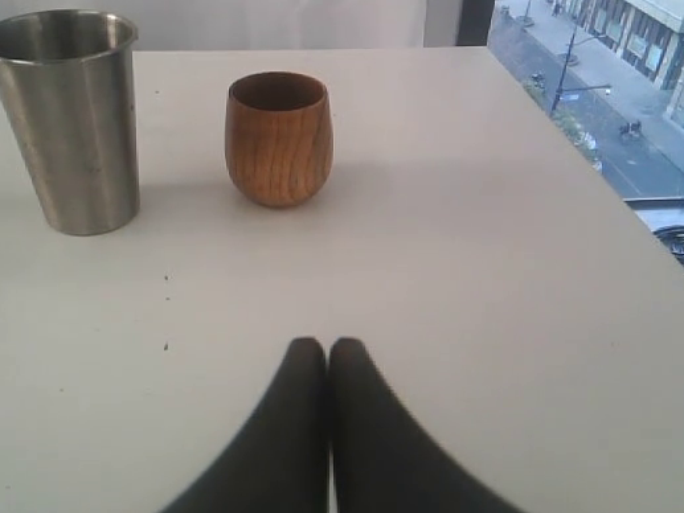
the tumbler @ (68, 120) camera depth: 372 millimetres.
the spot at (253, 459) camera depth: 78 millimetres.
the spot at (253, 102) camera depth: 459 millimetres.
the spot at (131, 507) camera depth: 287 millimetres.
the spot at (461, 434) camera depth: 331 millimetres.
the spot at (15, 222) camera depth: 445 millimetres.
